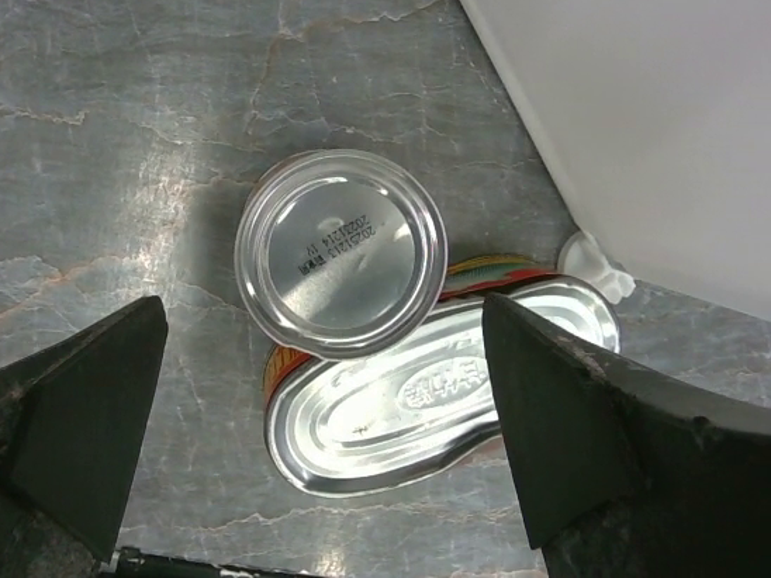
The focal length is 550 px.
Compute the lateral displacement of the round can located at [342, 255] from the center of the fingertips. (Unit: mm) Digits only. Use signs: + is right.
+6
Quick check: fingertips to the oval tin located at [434, 395], along the approach axis, how far? (Unit: mm) Digits only.
7
Sideways, where's the oval tin located at [434, 395] compared to the fingertips? (Unit: mm) Digits only. Use signs: + is right.
+42
